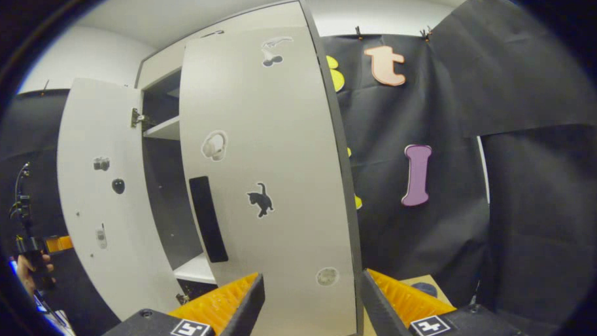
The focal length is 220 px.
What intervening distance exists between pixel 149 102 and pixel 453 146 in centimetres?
118.9

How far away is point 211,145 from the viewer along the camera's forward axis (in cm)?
38.0

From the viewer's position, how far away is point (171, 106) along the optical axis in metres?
0.602

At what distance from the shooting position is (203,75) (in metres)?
0.392

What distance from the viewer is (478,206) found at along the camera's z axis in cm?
69.1

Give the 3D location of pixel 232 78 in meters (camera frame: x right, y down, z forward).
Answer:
(-0.134, -0.209, 0.381)

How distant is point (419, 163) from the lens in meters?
0.818

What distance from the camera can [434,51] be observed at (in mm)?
792

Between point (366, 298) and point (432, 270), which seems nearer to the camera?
point (366, 298)

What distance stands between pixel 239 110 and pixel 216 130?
0.060 metres

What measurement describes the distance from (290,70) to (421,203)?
0.814 meters

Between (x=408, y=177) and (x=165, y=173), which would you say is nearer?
(x=165, y=173)

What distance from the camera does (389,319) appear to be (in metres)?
0.069

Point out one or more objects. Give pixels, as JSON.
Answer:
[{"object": "black handle", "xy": [207, 217]}]

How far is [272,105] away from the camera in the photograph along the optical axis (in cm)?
37.2

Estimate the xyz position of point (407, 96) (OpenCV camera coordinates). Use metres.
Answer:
(0.499, -0.392, 0.835)

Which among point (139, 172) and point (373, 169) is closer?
point (139, 172)

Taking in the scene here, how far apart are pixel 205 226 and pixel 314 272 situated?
0.237m
